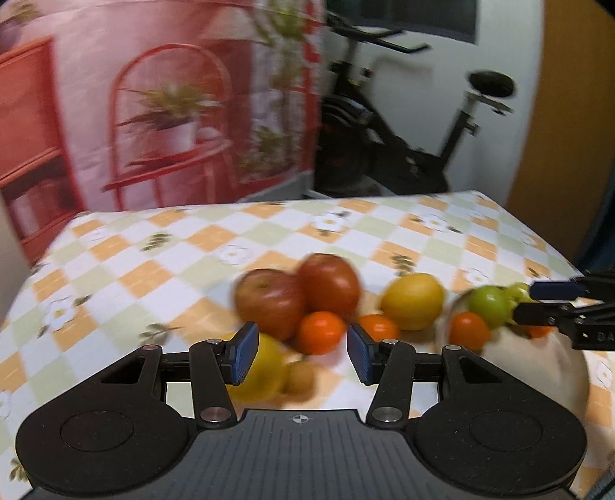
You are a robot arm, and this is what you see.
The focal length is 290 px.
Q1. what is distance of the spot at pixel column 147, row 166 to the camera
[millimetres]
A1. 717 millimetres.

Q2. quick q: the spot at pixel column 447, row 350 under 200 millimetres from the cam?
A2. Yes.

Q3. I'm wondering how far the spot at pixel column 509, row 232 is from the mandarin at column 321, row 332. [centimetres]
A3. 44.3 centimetres.

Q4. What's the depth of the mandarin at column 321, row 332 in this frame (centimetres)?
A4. 22.9 centimetres.

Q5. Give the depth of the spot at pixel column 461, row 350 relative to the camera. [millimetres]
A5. 90 millimetres.

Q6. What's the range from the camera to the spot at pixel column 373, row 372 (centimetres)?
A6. 10.4 centimetres.

